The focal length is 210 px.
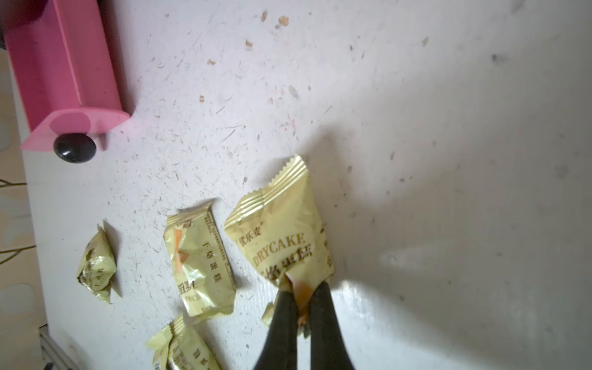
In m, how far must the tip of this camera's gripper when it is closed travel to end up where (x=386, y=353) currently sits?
0.053

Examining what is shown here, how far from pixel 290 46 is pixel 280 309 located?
11.9cm

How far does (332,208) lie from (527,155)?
0.077 meters

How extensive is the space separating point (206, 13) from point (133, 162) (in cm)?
14.9

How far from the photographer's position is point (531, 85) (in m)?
0.072

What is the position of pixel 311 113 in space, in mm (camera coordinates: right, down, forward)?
(6, -34, 110)

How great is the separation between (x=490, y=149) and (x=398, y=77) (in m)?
0.044

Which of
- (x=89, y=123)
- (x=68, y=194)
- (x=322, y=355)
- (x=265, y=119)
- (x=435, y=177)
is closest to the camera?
(x=322, y=355)

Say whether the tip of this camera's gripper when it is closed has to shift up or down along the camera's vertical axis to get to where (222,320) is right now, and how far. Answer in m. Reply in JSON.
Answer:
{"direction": "down", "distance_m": 0.052}

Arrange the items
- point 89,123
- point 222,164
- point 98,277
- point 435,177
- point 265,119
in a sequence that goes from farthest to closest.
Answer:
point 98,277, point 89,123, point 222,164, point 265,119, point 435,177

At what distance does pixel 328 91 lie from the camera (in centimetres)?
10.5

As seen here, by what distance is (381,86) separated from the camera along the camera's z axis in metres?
0.093

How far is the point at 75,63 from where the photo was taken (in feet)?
0.552

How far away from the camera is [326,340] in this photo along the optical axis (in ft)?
0.214

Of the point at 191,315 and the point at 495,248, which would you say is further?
the point at 191,315

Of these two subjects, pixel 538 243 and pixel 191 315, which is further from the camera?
pixel 191 315

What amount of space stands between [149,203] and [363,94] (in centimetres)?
20.9

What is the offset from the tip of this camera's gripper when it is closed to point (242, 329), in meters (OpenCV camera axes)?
(-0.044, 0.051, 0.057)

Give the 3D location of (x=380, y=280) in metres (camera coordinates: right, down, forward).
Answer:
(0.040, 0.046, 0.103)

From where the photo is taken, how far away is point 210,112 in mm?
146

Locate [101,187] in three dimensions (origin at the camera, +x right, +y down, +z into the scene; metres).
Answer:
(-0.237, 0.007, 0.246)

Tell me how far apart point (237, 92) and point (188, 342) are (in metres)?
0.176

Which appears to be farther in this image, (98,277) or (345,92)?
(98,277)

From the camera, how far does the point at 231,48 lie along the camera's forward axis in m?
0.132

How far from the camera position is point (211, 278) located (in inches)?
5.67

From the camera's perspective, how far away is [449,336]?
0.298ft

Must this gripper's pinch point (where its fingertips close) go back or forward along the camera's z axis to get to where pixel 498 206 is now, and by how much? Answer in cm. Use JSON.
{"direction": "back", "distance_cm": 1.7}
